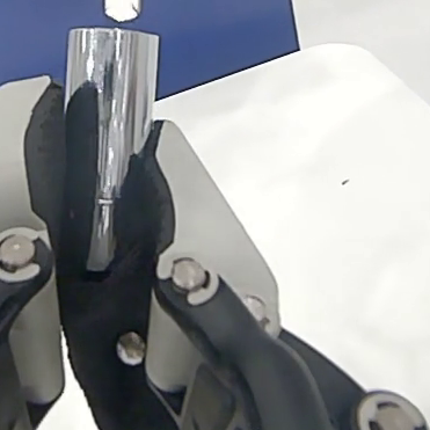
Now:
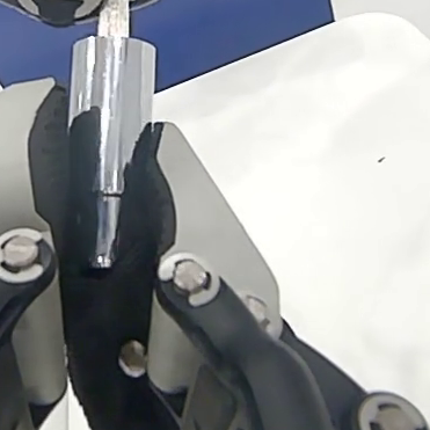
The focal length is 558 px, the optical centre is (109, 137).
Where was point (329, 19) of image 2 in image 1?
[295, 48]
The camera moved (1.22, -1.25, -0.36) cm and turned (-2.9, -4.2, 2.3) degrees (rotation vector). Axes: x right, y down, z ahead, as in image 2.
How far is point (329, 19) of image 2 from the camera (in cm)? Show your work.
In image 1: (295, 48)
Lens distortion: small
Corrected for the turn = (295, 48) rotated by (2.9, 4.2, -2.3) degrees = (339, 7)
Parallax in y = 7 − 19 = -12 px
Pixels from centre = 7 − 137 = -130 px
Depth = (focal length × move down − pixels from centre × move ahead) / parallax = (558 × (-1.25) − (-130) × (-0.36)) / (-12) = (-697.5 − 46.8) / (-12) = -744.3 / (-12) = 62.0 cm
